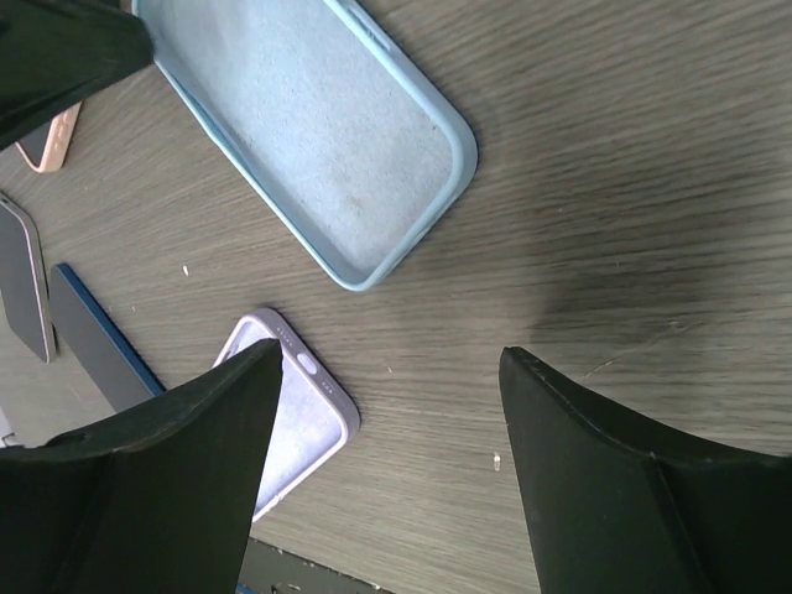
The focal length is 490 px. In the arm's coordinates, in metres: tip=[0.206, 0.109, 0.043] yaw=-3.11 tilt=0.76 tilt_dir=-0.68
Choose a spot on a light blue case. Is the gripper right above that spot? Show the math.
Light blue case: at (323, 114)
Where the gripper would land: (441, 319)
Error right in the image: about -0.046 m
Error up in the image: about 0.067 m
Image right, in the arm's axes = (cos(yaw), sin(yaw)) = (cos(-3.11), sin(-3.11)) = (-1.000, -0.032)
Image up, in the arm's axes = (-sin(yaw), cos(yaw)) = (0.032, -1.000)
Move = error right * image right + error up * image up = -0.046 * (-1.000, -0.032) + 0.067 * (0.032, -1.000) = (0.048, -0.066) m
Goal = tip + move = (0.206, 0.109) + (0.048, -0.066) = (0.254, 0.043) m
Length of the move = sqrt(0.048^2 + (-0.066)^2) = 0.082 m
Lined up (within 0.02 m)? 0.082 >= 0.02, so no
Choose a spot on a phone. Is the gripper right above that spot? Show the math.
Phone: at (22, 279)
Where the gripper would land: (441, 319)
Error right in the image: about -0.379 m
Error up in the image: about -0.066 m (measured in the arm's xy plane; from this camera angle, the point appears above the landing spot)
Image right, in the arm's axes = (cos(yaw), sin(yaw)) = (cos(-3.11), sin(-3.11)) = (-1.000, -0.032)
Image up, in the arm's axes = (-sin(yaw), cos(yaw)) = (0.032, -1.000)
Move = error right * image right + error up * image up = -0.379 * (-1.000, -0.032) + (-0.066) * (0.032, -1.000) = (0.377, 0.078) m
Goal = tip + move = (0.206, 0.109) + (0.377, 0.078) = (0.583, 0.187) m
Length of the move = sqrt(0.377^2 + 0.078^2) = 0.385 m
Lined up (within 0.02 m)? 0.385 >= 0.02, so no
